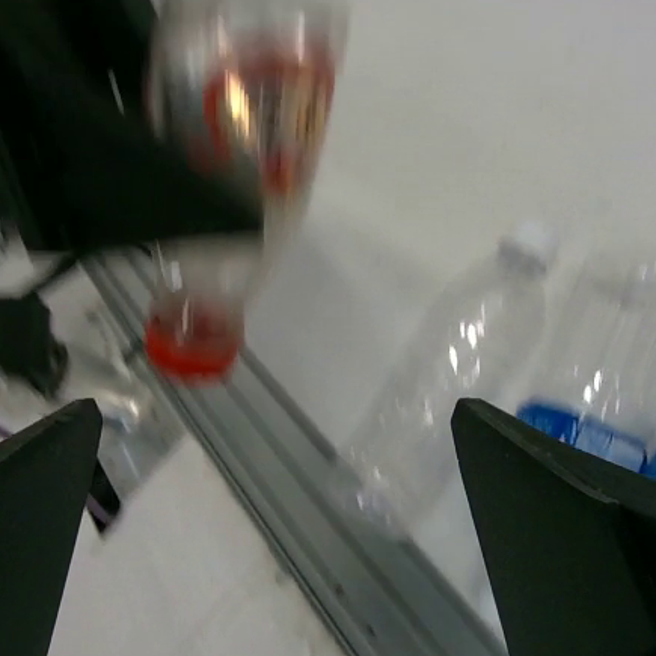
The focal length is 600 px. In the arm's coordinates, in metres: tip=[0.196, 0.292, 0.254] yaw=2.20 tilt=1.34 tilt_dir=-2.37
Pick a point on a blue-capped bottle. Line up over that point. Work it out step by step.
Blue-capped bottle: pixel (631, 309)
Spot straight below the gripper: (514, 521)
Offset right in the picture ≈ 0.089 m
Offset up in the picture ≈ 0.114 m
Picture right, in the arm's axes = (cos(yaw), sin(yaw)) = (cos(2.20), sin(2.20)) = (-0.589, 0.808)
Picture up, in the arm's axes = (-sin(yaw), cos(yaw)) = (-0.808, -0.589)
Move = offset right * picture right + offset up * picture up = 0.089 * (-0.589, 0.808) + 0.114 * (-0.808, -0.589) = (-0.145, 0.005) m
Goal = tip + move = (0.196, 0.292) + (-0.145, 0.005) = (0.051, 0.297) m
Distance to move = sqrt((-0.145)^2 + 0.005^2) = 0.145 m
Lined up before the move (within 0.02 m)? 0.145 >= 0.02, so no
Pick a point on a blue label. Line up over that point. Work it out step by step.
Blue label: pixel (591, 436)
Spot straight below the gripper: (514, 521)
Offset right in the picture ≈ 0.055 m
Offset up in the picture ≈ 0.030 m
Picture right, in the arm's axes = (cos(yaw), sin(yaw)) = (cos(2.20), sin(2.20)) = (-0.589, 0.808)
Picture up, in the arm's axes = (-sin(yaw), cos(yaw)) = (-0.808, -0.589)
Move = offset right * picture right + offset up * picture up = 0.055 * (-0.589, 0.808) + 0.030 * (-0.808, -0.589) = (-0.057, 0.027) m
Goal = tip + move = (0.196, 0.292) + (-0.057, 0.027) = (0.139, 0.319) m
Distance to move = sqrt((-0.057)^2 + 0.027^2) = 0.063 m
Lined up before the move (within 0.02 m)? 0.063 >= 0.02, so no
